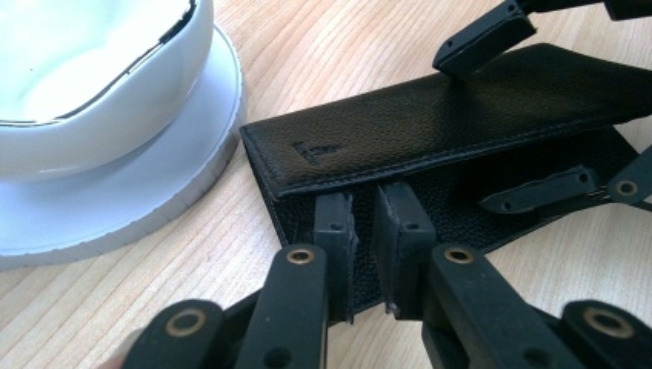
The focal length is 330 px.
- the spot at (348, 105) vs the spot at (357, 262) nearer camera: spot at (357, 262)
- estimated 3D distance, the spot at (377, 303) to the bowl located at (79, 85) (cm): 17.6
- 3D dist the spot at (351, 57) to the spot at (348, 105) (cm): 6.9
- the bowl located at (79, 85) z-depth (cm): 16.4
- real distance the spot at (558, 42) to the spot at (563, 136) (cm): 16.4
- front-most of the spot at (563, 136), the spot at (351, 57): spot at (563, 136)
